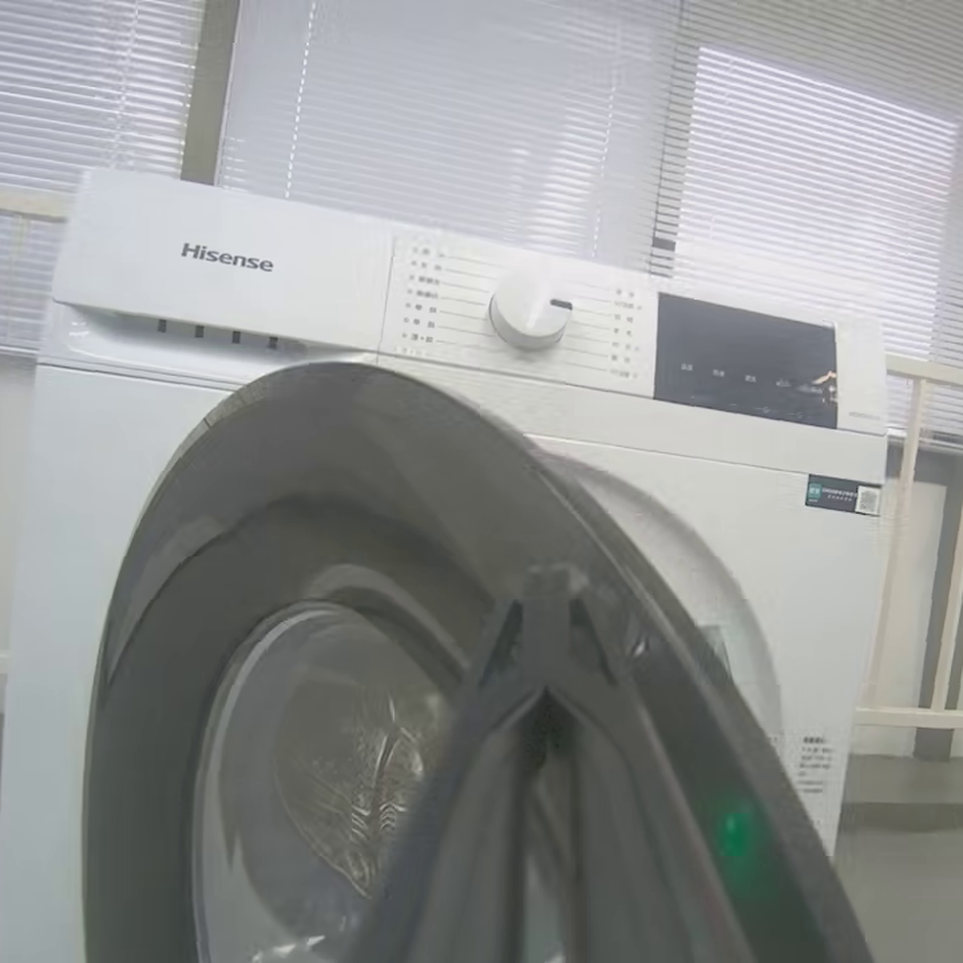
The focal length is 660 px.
Operator: Does the dial surpass 7cm in width? Write 1 for yes and 0 for no.
Robot: 0
Operator: depth from camera for the dial
In centimeters, please.
Robot: Approx. 42.6cm.
